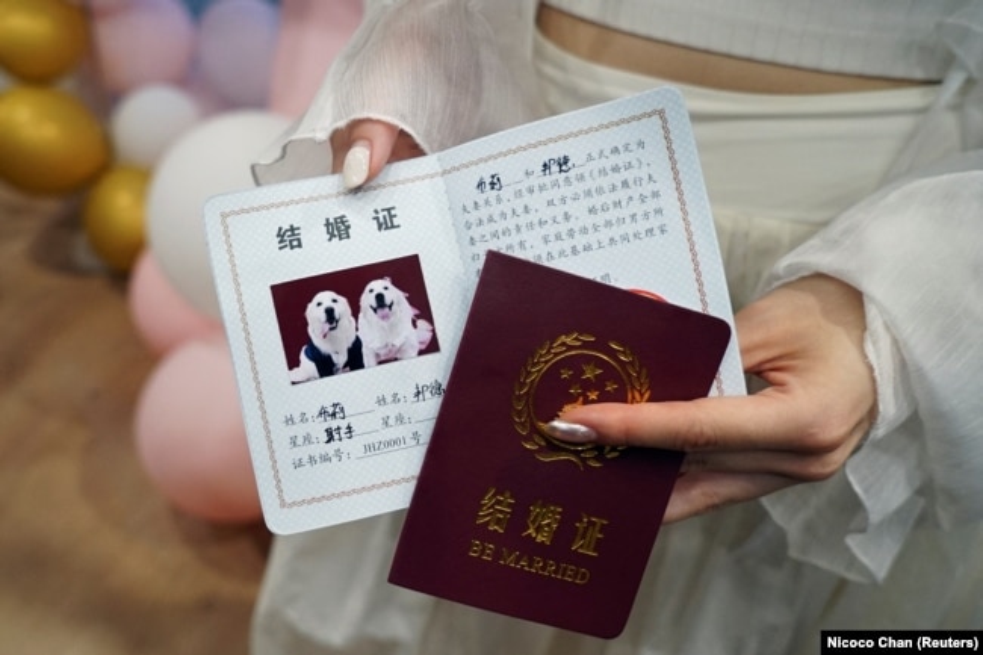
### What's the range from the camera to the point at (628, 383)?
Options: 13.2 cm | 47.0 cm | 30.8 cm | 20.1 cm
47.0 cm

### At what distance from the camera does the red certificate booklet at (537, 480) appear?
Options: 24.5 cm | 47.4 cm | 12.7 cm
47.4 cm

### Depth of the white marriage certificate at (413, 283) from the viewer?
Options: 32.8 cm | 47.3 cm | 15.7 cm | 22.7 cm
47.3 cm

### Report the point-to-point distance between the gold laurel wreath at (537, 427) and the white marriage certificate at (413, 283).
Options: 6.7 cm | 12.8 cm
6.7 cm

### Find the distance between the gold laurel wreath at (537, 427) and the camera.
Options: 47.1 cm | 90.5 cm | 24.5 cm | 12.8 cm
47.1 cm

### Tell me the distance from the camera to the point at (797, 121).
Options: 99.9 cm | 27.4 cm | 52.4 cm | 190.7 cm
52.4 cm

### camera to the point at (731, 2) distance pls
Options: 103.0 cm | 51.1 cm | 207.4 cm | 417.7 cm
51.1 cm

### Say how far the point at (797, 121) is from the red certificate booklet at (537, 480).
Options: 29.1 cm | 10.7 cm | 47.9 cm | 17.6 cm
17.6 cm

